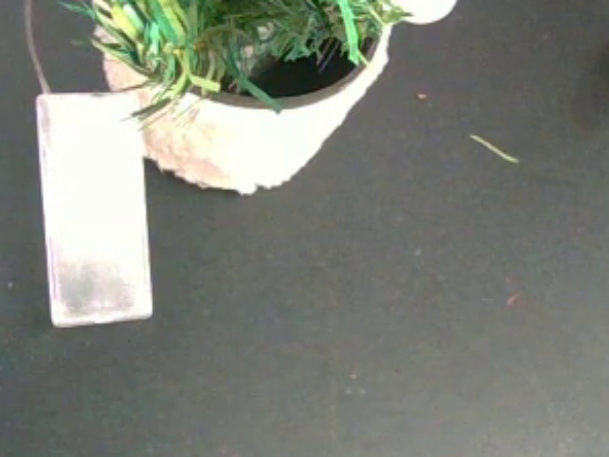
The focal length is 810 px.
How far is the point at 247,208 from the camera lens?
0.317 metres

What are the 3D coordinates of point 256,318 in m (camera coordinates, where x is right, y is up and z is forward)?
(-0.018, -0.033, 0.297)

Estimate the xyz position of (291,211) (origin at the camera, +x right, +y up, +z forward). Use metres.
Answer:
(-0.005, 0.007, 0.321)

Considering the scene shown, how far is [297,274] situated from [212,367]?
4.9 centimetres

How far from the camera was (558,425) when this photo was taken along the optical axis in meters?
0.307

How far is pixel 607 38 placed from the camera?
41.3 cm

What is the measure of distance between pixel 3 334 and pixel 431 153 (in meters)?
0.187

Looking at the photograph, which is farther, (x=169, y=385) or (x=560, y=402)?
(x=560, y=402)

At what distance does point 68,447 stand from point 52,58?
15.7cm

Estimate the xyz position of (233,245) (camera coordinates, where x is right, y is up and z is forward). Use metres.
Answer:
(-0.027, -0.007, 0.308)

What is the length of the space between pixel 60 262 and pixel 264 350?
0.255 ft

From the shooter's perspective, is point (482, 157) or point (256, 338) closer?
point (256, 338)

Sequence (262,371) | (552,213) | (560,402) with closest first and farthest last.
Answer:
(262,371) → (560,402) → (552,213)

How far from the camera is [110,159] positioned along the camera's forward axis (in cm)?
27.3

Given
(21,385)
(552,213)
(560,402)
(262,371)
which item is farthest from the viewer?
(552,213)

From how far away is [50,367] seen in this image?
0.272 metres

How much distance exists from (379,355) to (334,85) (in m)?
0.103

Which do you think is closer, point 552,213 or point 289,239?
point 289,239

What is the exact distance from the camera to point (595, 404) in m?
0.315

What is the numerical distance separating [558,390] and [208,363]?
13.6cm

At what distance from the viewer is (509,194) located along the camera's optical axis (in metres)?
0.351

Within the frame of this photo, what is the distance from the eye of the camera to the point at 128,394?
0.899 feet

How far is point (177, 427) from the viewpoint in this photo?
273mm
